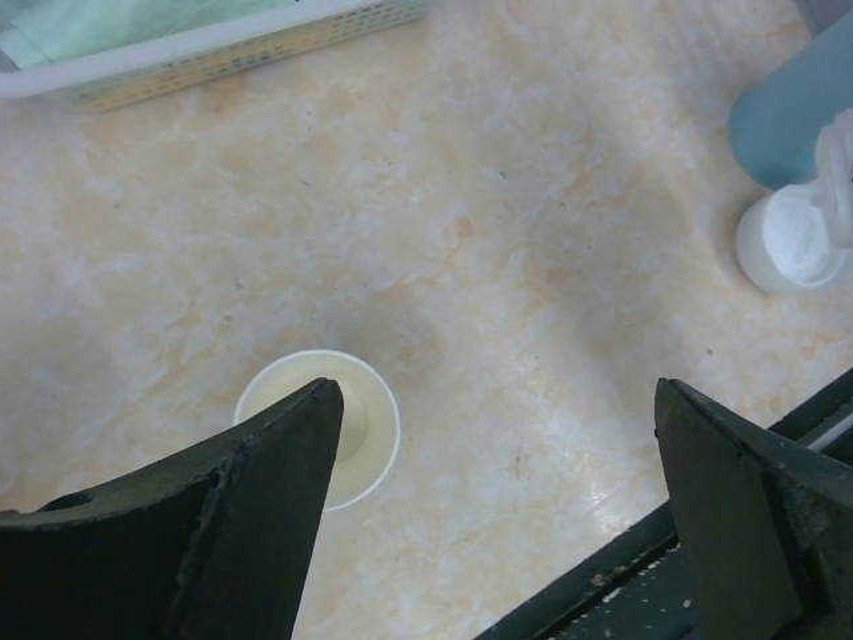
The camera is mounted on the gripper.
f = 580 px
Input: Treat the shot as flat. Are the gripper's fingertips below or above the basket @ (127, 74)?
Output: below
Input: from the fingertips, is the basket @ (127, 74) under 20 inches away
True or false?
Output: true
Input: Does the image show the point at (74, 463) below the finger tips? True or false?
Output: true
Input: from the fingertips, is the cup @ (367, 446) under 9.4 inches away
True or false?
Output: true
